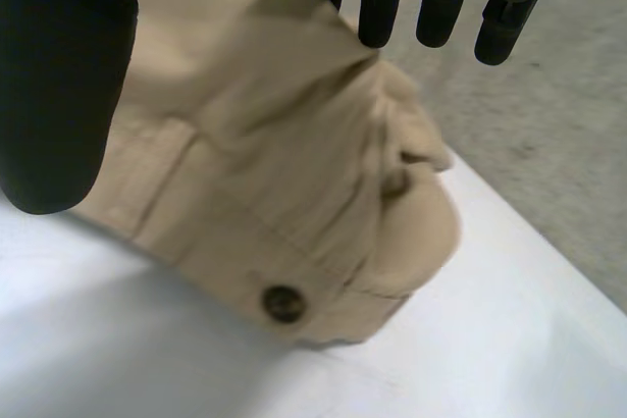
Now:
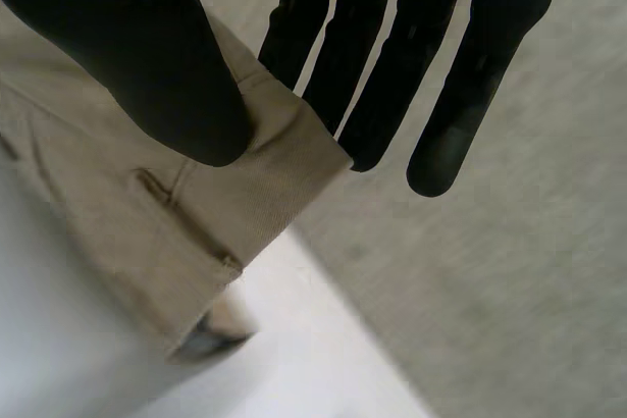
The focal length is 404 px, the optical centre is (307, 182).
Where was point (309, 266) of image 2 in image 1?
[468, 173]
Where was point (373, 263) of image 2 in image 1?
[548, 162]
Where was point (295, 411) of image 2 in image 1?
[511, 306]
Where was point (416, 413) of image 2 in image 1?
[624, 326]
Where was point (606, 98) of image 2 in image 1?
out of view
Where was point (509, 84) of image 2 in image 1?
out of view
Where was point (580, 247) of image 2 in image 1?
out of view
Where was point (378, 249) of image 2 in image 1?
[554, 144]
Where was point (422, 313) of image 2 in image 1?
[620, 213]
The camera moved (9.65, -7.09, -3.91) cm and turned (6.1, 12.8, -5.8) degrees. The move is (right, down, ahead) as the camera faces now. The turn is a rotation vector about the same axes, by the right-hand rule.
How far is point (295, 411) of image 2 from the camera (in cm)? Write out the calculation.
Same point in image 1: (511, 306)
Lens distortion: small
With the camera's turn undone = (511, 306) rotated by (-6.1, -12.8, 5.8) degrees = (399, 358)
Disparity in x = 399 - 295 = 104 px
Pixels from centre = 399 - 307 = 92 px
Depth = (focal length * move right - pixels from centre * move ahead) / disparity = (404 * 9.65 - 92 * (-3.91)) / 104 = (3898.6 - (-359.72)) / 104 = 4258.32 / 104 = 40.9 cm
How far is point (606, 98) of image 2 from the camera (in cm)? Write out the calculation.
Same point in image 1: out of view, so can't triangulate
Estimated depth ~ 53.8 cm
